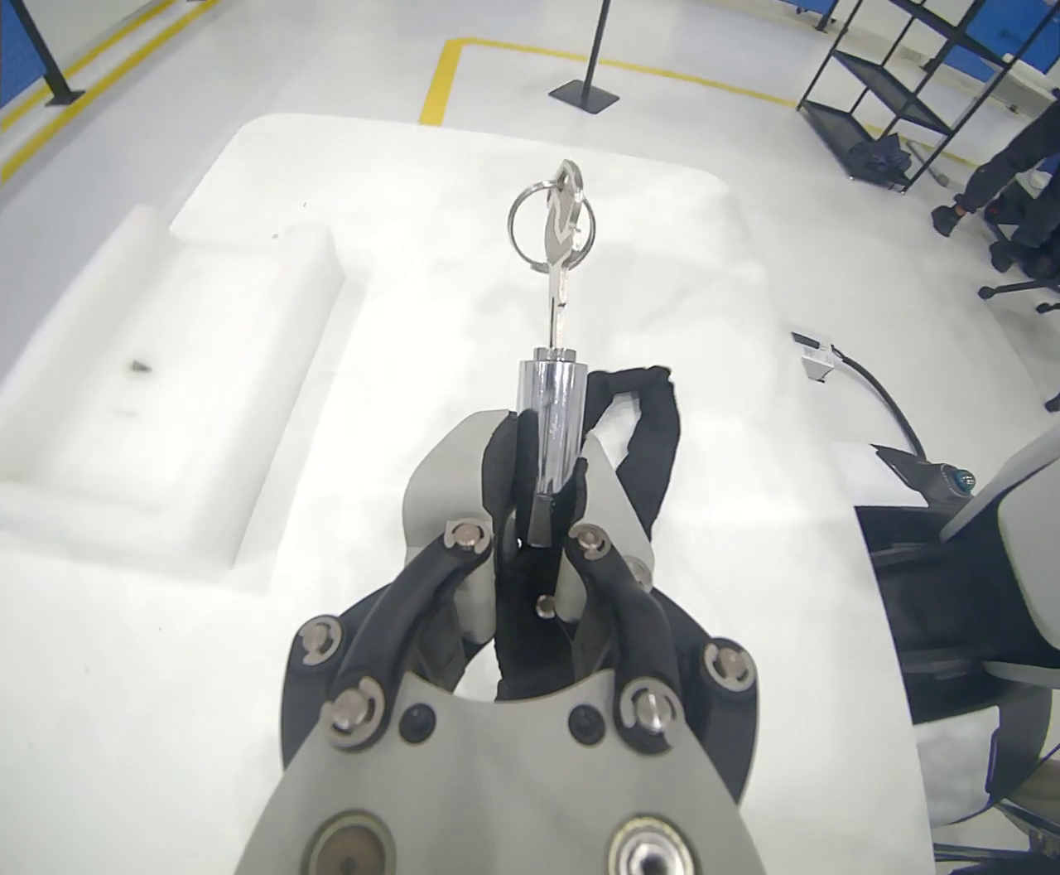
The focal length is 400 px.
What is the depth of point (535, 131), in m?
1.72
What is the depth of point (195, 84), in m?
1.65
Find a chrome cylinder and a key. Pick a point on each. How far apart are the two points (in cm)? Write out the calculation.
Chrome cylinder: pixel (553, 381), depth ≈ 11.1 cm
Key: pixel (565, 199), depth ≈ 12.4 cm
Difference across the image ≈ 6.1 cm
Depth difference = 12.4 − 11.1 = 1.3 cm
Straight-line distance = √(difference across the image² + depth difference²) = √(6.1² + 1.3²) = 6.2 cm
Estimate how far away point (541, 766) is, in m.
0.05
